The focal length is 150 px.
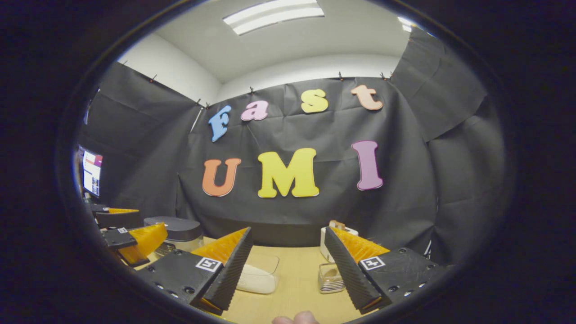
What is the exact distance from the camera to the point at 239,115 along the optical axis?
1138mm

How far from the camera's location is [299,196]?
2.679 feet

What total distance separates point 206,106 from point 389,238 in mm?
2139

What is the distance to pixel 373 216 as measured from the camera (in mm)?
690

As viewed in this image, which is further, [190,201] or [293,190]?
[190,201]

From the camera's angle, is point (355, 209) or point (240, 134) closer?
point (355, 209)

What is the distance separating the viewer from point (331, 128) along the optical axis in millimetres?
890

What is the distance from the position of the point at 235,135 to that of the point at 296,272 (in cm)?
111.0

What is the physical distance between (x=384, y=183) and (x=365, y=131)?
0.383 m

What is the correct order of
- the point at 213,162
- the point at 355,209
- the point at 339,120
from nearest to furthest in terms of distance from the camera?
the point at 355,209, the point at 339,120, the point at 213,162

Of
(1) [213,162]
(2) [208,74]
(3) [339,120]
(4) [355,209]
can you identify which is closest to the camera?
(4) [355,209]

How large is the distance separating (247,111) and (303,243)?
1.198 meters

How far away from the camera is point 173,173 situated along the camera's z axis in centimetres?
105.5

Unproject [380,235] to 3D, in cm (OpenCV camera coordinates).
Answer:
(53.3, 38.6, 65.2)

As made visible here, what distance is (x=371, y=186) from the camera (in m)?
0.710

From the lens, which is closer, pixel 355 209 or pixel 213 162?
pixel 355 209

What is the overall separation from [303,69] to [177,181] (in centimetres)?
227.2

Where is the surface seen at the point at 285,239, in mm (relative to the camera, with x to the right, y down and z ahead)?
(-1, 408, 772)

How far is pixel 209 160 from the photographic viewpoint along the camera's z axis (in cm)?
108.0

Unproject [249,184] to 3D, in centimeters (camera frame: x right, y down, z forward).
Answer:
(-23.9, 6.5, 93.6)

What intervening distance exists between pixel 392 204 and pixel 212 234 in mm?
1189

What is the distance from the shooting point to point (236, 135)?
1083 millimetres

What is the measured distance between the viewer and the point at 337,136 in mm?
856
